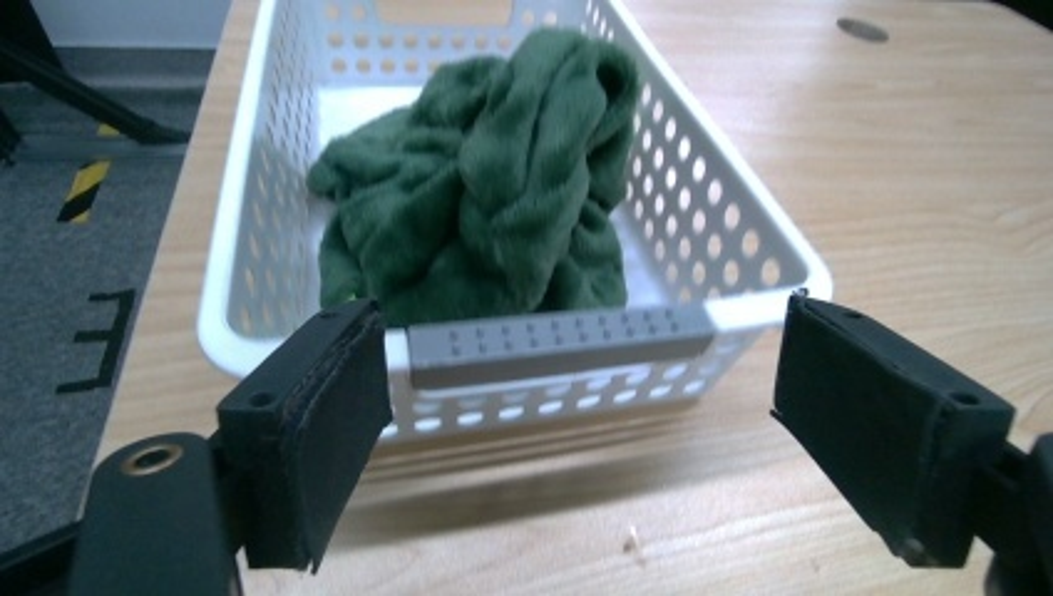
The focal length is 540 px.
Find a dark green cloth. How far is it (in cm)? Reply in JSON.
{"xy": [473, 182], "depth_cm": 17.1}
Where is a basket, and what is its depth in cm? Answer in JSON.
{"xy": [488, 373], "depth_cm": 13.5}
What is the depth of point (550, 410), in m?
0.192
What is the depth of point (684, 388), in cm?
20.2
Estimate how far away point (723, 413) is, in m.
0.215
